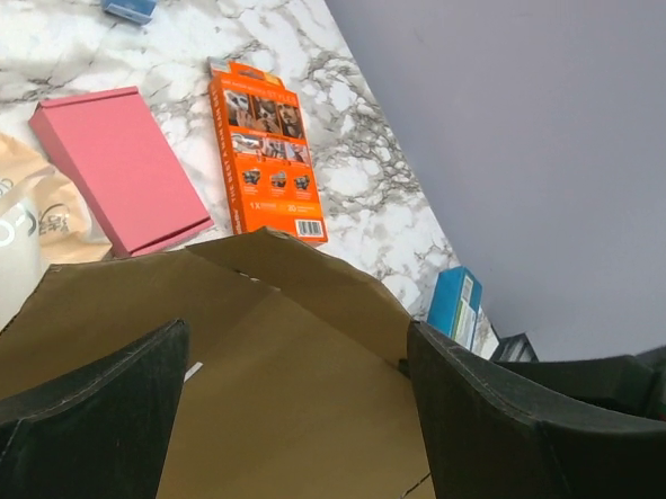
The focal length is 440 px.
Would the paper box near (103, 137) need to move right to be level horizontally with the gripper, the gripper staying put? Yes or no?
=> Yes
Would a 60 cm advance along the gripper axis move the fingertips beyond the level of the orange snack box near (271, 185)? Yes or no?
=> Yes
Would the orange snack box near (271, 185) need to move right or left in this photo to end up aligned with the gripper?
=> Right
